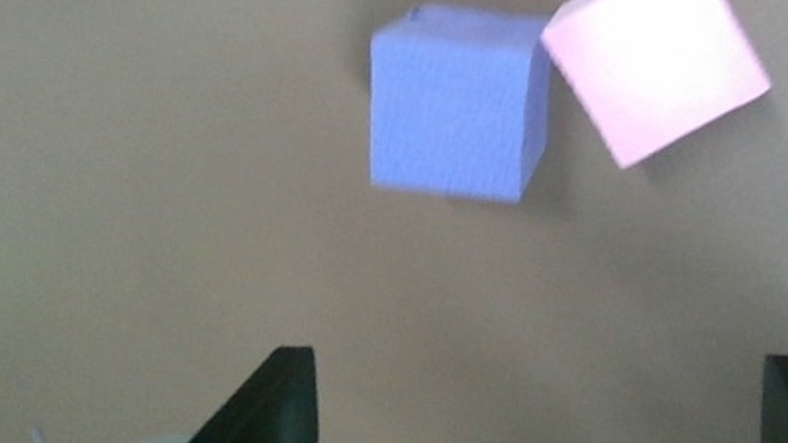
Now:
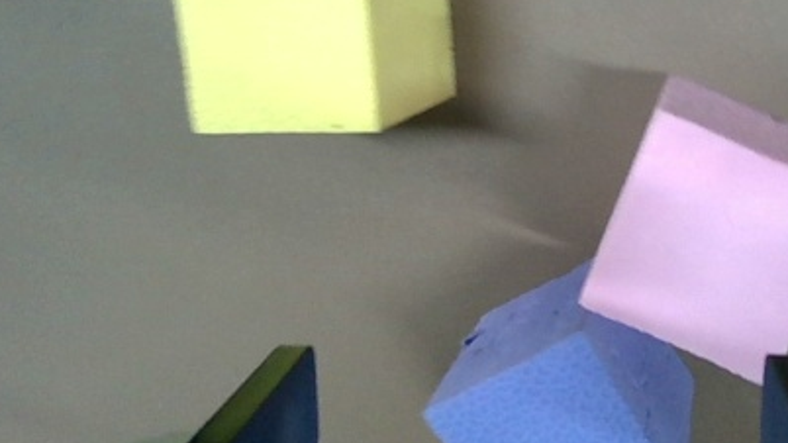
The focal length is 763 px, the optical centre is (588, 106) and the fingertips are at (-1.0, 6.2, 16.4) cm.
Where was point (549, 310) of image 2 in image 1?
[497, 29]
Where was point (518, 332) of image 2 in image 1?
[469, 27]
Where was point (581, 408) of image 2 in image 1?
[491, 103]
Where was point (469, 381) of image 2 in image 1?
[420, 35]
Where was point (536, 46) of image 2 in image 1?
out of view
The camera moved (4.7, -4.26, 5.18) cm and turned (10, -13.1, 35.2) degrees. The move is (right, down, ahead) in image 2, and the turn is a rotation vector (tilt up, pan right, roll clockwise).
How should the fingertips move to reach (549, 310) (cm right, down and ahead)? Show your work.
Same point in image 1: (497, 29)
Lens distortion: small
Corrected for the turn = (497, 29) rotated by (-10, 13.1, -35.2) degrees = (674, 169)
Parallax in y = 169 - 310 = -141 px
Pixels from centre = 169 - 106 = 63 px
Depth = (focal length * move down - pixels from centre * move ahead) / parallax = (763 * (-4.26) - 63 * 5.18) / (-141) = (-3250.38 - 326.34) / (-141) = -3576.72 / (-141) = 25.4 cm
Right of the camera = (x - centre x) * depth / focal length = (549 - 588) * 25.4 / 763 = -1.3 cm
Down from the camera = (y - centre y) * depth / focal length = (310 - 106) * 25.4 / 763 = 6.8 cm
From the fingertips = (right, down, depth) - fingertips = (-1.3, 6.8, 25.4) - (-1.0, 6.2, 16.4) = (-0.3, 0.6, 9.0) cm
Between the fingers? no
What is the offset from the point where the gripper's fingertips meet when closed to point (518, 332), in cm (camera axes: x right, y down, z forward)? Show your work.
Same point in image 1: (469, 27)
Lens distortion: small
Corrected for the turn = (469, 27) rotated by (-10, 13.1, -35.2) degrees = (650, 183)
Parallax in y = 183 - 332 = -149 px
Pixels from centre = 183 - 106 = 77 px
Depth = (focal length * move down - pixels from centre * move ahead) / parallax = (763 * (-4.26) - 77 * 5.18) / (-149) = (-3250.38 - 398.86) / (-149) = -3649.24 / (-149) = 24.5 cm
Right of the camera = (x - centre x) * depth / focal length = (518 - 588) * 24.5 / 763 = -2.2 cm
Down from the camera = (y - centre y) * depth / focal length = (332 - 106) * 24.5 / 763 = 7.3 cm
From the fingertips = (right, down, depth) - fingertips = (-2.2, 7.3, 24.5) - (-1.0, 6.2, 16.4) = (-1.2, 1.1, 8.1) cm
Between the fingers? no
